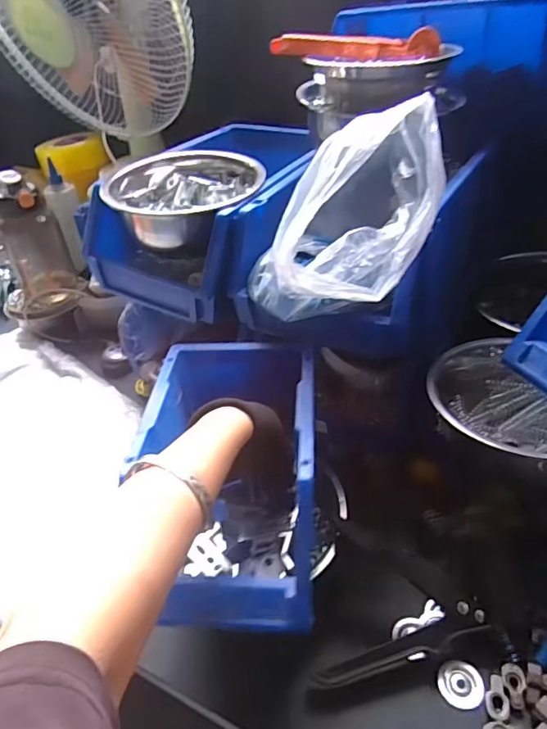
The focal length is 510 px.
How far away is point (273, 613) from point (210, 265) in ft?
1.123

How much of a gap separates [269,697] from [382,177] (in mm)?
497

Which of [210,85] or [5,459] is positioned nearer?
[5,459]

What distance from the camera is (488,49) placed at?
1.879ft

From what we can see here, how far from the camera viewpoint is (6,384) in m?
0.803

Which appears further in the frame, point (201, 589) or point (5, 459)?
point (5, 459)

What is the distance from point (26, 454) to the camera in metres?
0.725

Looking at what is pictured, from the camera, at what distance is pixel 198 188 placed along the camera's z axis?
646mm

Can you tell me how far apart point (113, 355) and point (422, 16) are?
0.629 metres

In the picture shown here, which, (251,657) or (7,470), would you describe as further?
(7,470)

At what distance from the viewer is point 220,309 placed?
574mm

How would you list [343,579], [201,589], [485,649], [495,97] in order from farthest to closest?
[495,97]
[343,579]
[485,649]
[201,589]

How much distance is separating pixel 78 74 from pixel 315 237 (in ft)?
2.322

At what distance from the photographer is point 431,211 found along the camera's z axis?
0.420 meters

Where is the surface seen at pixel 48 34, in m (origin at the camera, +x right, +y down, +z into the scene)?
(-0.337, -0.494, 0.760)

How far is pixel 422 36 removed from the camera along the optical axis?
55.2cm

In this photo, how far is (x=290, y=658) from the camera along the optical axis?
0.465m

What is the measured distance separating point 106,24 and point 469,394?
2.571ft

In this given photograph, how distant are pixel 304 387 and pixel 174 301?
0.680 ft

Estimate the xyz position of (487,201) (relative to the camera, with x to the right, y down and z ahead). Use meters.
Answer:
(0.275, -0.210, 0.652)

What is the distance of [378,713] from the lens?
418 mm

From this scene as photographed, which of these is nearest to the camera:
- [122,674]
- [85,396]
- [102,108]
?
[122,674]

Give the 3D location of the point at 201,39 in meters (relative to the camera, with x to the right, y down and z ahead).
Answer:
(-0.110, -0.498, 0.778)
